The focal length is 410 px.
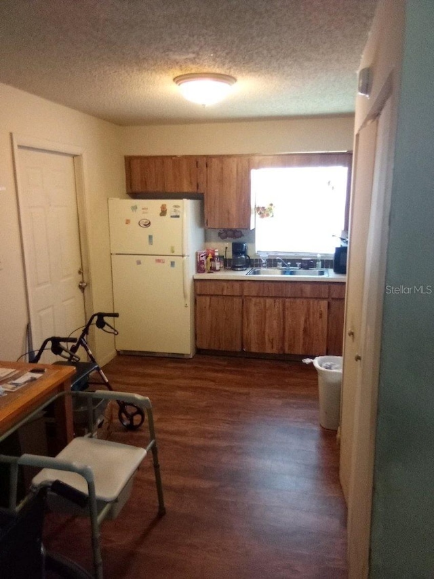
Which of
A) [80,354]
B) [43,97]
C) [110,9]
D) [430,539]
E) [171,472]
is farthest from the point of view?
[80,354]

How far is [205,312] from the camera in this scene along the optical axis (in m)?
4.37

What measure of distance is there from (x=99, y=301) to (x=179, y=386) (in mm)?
1202

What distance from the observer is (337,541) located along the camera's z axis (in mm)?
1998

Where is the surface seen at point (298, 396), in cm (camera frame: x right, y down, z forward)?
(69, 91, 351)

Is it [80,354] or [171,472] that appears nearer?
[171,472]

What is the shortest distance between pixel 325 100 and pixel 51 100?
2201mm

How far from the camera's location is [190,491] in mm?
2359

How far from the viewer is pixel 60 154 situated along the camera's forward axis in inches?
140

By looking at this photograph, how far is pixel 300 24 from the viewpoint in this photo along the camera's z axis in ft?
6.21

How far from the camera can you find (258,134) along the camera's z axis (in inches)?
170

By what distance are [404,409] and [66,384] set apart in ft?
5.44

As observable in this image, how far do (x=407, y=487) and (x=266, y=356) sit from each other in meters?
3.26

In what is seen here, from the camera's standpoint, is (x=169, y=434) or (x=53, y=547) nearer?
(x=53, y=547)

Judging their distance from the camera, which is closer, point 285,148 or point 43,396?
point 43,396

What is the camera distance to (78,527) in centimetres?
211

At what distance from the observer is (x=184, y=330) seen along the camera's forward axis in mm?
4297

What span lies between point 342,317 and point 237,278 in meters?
1.11

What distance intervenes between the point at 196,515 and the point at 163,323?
7.69 ft

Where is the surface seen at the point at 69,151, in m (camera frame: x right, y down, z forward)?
(-1.27, -1.19, 3.56)

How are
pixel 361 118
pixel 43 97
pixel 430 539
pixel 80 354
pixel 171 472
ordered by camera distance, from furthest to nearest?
pixel 80 354
pixel 43 97
pixel 171 472
pixel 361 118
pixel 430 539

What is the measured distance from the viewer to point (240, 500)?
7.50ft

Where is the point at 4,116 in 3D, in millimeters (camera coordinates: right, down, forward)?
(-1451, -1178, 2826)
